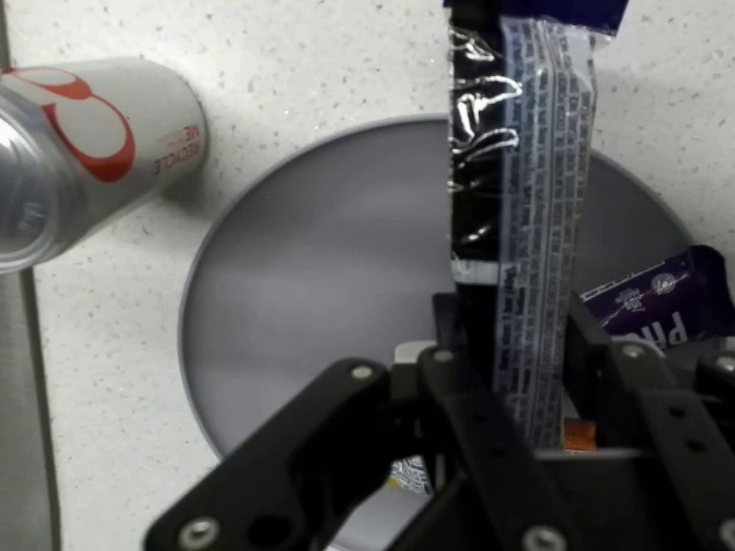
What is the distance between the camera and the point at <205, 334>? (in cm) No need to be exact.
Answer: 29 cm
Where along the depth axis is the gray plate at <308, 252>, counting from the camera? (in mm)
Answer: 269 mm
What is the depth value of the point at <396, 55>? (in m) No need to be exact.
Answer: 0.23 m
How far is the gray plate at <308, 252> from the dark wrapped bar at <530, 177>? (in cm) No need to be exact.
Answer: 16 cm
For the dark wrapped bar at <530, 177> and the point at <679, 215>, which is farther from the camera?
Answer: the point at <679, 215>
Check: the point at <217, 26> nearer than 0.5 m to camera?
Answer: yes
